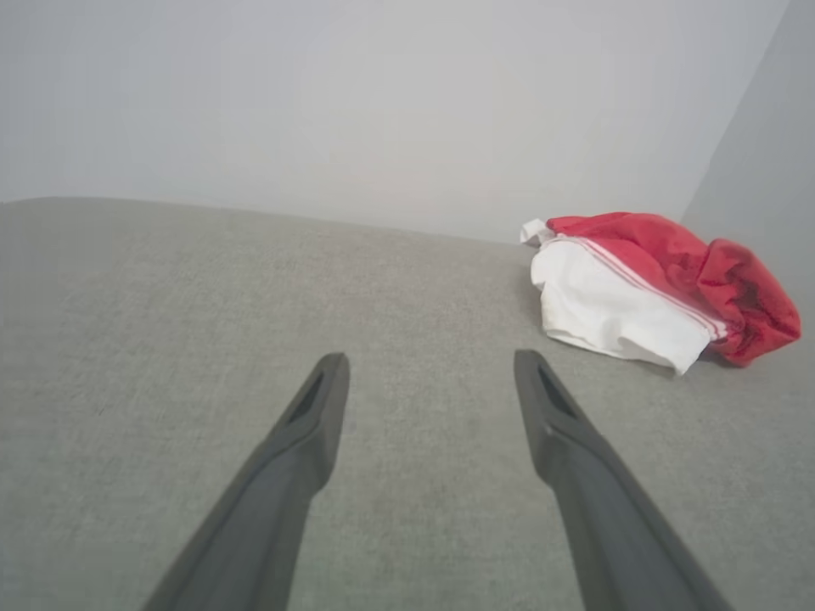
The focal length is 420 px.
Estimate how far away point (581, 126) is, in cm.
60.7
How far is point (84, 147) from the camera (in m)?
0.532
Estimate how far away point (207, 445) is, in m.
0.193
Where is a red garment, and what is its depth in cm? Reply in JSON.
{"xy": [715, 277], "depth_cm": 29.3}
